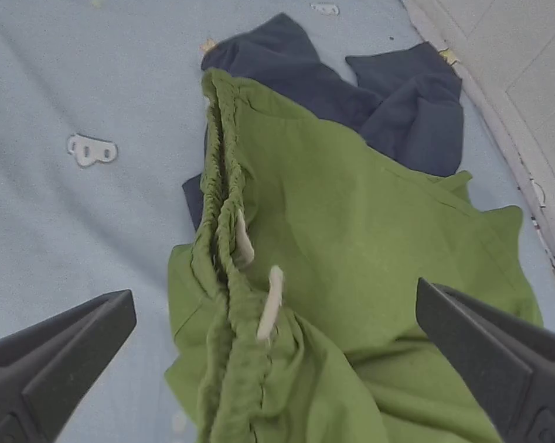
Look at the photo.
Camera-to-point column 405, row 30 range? It's about 44.1 cm away.
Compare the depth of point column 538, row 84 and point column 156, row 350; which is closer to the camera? Closer: point column 156, row 350
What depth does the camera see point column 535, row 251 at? That's 32.2 cm.
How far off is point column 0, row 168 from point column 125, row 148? The distance is about 13.1 cm.
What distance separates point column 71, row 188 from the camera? 23.9 cm from the camera.
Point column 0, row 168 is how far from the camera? The depth is 22.4 cm.
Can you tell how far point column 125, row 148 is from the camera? Maybe 26.4 cm.
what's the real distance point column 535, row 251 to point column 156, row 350 Best guess: 42.7 cm.
